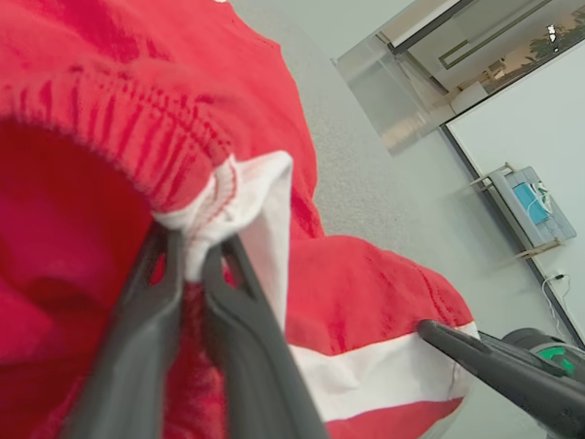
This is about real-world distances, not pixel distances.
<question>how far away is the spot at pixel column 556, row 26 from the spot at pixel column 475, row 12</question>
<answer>It comes to 596 mm.</answer>
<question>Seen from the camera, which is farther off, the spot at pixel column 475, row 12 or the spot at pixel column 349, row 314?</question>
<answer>The more distant is the spot at pixel column 475, row 12.</answer>
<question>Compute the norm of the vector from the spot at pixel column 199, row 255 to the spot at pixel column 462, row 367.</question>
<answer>Around 209 mm.</answer>
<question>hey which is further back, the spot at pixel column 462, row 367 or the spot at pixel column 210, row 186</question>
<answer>The spot at pixel column 462, row 367 is farther.</answer>
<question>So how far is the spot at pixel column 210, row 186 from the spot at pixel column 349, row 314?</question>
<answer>It comes to 174 mm.</answer>
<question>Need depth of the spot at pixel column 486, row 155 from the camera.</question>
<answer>Looks like 3567 mm.</answer>
